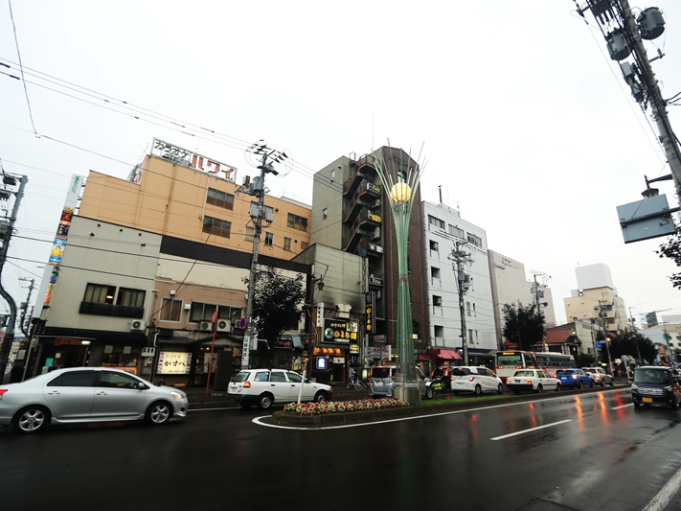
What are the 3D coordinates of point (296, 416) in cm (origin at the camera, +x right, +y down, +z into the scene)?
(-129, 475, 1064)

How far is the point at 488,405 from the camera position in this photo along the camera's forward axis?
1637 centimetres

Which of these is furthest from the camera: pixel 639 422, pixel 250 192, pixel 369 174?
pixel 369 174

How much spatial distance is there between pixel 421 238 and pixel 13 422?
130ft

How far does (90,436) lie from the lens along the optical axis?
28.4 ft

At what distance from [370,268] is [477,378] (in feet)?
64.0

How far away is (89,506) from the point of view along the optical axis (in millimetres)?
4424

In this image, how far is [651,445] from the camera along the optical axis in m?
8.08

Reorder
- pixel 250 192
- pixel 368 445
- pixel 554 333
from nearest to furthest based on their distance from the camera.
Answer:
1. pixel 368 445
2. pixel 250 192
3. pixel 554 333

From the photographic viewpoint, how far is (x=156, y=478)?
18.1ft

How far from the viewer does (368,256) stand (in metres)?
39.5

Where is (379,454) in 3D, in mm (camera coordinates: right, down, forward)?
(777, 3894, 6989)

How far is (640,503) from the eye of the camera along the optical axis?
463 cm

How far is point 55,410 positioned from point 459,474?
9826 millimetres

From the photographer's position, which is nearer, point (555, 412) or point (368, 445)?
point (368, 445)

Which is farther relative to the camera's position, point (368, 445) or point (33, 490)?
point (368, 445)

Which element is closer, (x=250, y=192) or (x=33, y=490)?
(x=33, y=490)

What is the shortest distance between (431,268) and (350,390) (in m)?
22.4

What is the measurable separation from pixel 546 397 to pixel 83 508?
2277 cm

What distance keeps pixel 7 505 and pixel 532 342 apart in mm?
50872

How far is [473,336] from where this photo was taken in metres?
46.7

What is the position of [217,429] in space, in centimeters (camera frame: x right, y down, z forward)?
(-332, 473, 984)

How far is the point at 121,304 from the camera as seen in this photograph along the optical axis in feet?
81.4
